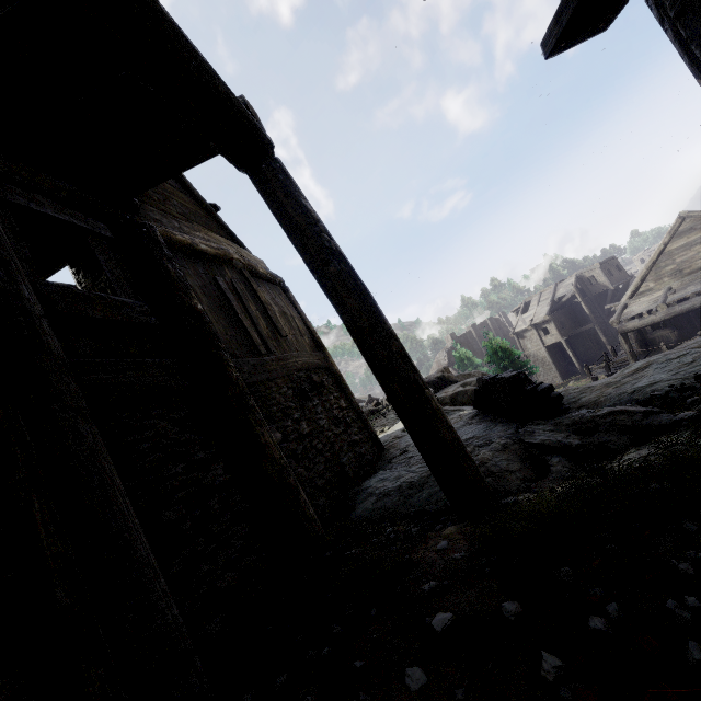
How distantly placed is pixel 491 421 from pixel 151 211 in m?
7.07

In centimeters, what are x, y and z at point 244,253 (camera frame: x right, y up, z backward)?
(-244, 224, -809)

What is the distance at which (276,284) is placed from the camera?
887 centimetres

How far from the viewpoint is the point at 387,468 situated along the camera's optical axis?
7191 millimetres

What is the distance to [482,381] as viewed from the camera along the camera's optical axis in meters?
7.04

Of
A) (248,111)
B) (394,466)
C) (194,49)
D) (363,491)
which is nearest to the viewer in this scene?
(194,49)

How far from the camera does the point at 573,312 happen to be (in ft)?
135

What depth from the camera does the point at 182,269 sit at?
5367mm

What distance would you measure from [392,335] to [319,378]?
163 inches

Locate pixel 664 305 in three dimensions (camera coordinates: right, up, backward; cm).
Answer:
(1591, 230, -1777)

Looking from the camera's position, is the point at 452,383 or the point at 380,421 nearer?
the point at 380,421

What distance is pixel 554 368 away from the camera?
131ft

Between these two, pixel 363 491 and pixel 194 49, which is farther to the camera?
pixel 363 491

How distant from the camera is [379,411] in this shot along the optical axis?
1961 centimetres

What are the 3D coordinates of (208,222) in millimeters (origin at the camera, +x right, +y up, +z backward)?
(-2953, 2657, -7297)

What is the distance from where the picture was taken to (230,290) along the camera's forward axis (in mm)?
6355

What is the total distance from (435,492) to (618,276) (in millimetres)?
45830

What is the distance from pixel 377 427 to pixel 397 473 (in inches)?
332

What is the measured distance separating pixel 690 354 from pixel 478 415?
146 inches

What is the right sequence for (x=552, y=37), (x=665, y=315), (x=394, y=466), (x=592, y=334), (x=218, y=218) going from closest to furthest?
(x=552, y=37), (x=394, y=466), (x=218, y=218), (x=665, y=315), (x=592, y=334)

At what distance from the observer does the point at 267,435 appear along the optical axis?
4.25 metres

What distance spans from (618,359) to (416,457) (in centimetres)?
2144

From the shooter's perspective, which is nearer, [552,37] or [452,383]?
[552,37]
